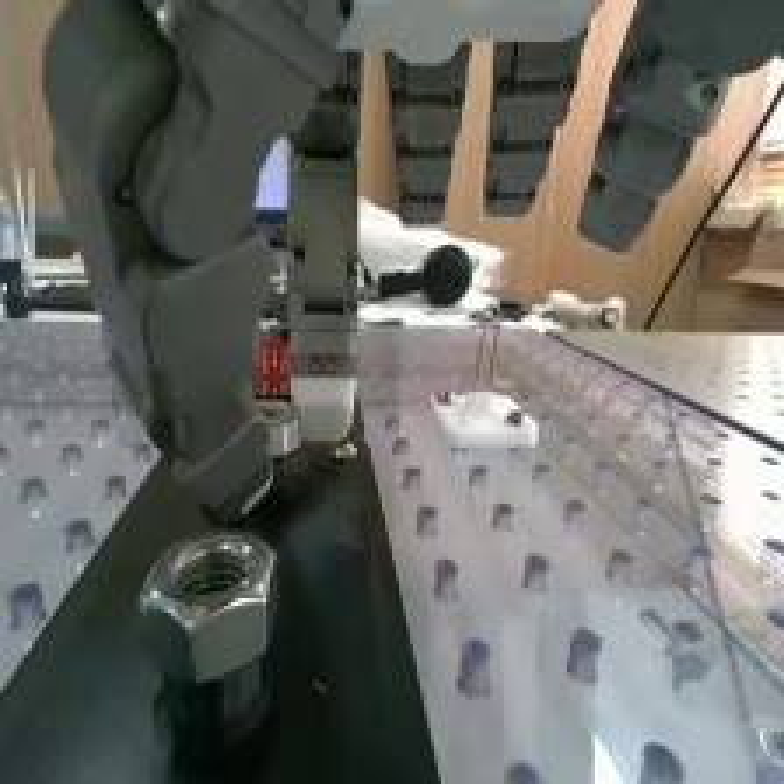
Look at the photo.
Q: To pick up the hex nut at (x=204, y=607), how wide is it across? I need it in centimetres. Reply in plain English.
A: The hex nut at (x=204, y=607) has a width of 1.8 centimeters.
